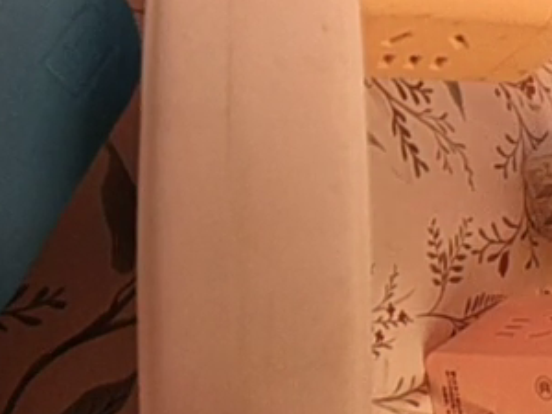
Query: Which sits closer to the camera, the spot at pixel (x=254, y=43) or the spot at pixel (x=383, y=166), in this frame?
Result: the spot at pixel (x=254, y=43)
Query: Check whether the spot at pixel (x=551, y=126) lies at a greater depth than the spot at pixel (x=221, y=403). (Y/N)
Result: Y
Query: Tell me how far into the scene the strip seen at (x=254, y=219) sits, measured from the camera.
Result: 76 mm
Query: If you measured straight from the spot at pixel (x=551, y=126) to the strip seen at (x=254, y=219) with a ruler, what would you get?
Result: 266 mm
Query: How far is the spot at pixel (x=63, y=28) from where the picture was taken?
Result: 89 mm
